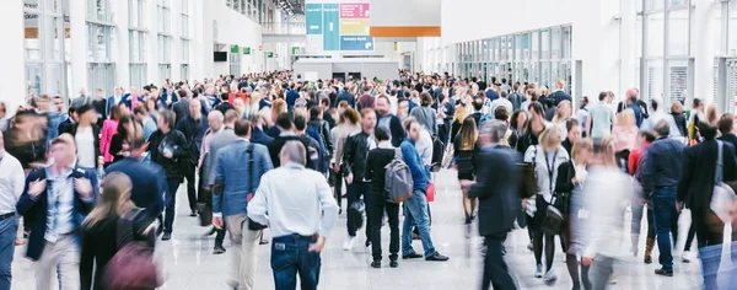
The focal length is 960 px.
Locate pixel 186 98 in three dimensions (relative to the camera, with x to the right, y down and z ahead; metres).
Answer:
(-3.33, -0.84, 17.47)

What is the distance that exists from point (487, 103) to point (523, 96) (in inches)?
62.4

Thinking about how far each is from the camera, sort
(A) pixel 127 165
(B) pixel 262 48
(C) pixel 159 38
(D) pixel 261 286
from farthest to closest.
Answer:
(B) pixel 262 48, (C) pixel 159 38, (D) pixel 261 286, (A) pixel 127 165

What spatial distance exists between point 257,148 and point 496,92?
510 inches

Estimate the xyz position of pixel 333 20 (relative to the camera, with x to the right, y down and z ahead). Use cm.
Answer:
(-168, -600, 4606)

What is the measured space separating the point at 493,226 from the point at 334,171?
5.45m

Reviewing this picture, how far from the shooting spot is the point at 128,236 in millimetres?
6188

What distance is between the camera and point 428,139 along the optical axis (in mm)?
11562

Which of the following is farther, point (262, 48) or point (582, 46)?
point (262, 48)

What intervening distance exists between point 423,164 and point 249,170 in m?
3.23

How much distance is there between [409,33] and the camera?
45.0 m

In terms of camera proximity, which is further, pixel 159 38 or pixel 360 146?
pixel 159 38

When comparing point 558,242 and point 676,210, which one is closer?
point 676,210

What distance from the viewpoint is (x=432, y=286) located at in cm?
920

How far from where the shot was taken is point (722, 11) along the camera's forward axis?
56.1 feet

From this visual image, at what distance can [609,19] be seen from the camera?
21750 millimetres

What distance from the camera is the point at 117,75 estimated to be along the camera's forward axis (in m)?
29.3

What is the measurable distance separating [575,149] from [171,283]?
4132 mm

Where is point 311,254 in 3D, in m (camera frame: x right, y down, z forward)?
(-0.42, 0.80, 7.01)

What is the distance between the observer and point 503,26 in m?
33.3

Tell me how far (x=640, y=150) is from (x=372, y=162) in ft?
9.13

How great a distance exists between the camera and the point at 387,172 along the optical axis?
9789mm

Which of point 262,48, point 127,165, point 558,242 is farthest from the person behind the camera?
point 262,48
